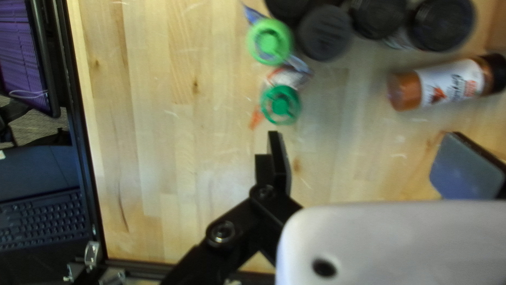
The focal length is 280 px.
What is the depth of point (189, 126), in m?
0.39
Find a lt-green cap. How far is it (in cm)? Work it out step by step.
Position in the image: (269, 35)
Opposite edges: (248, 34), (292, 49)
Size in the image = √((292 - 248)² + (49 - 34)²) = 46 px
Actual size ≈ 3.4 cm
Depth = focal length · actual size / size in the image = 280 · 3.4 / 46 = 20.7 cm
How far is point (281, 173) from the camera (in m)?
0.12
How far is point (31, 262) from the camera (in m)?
0.77
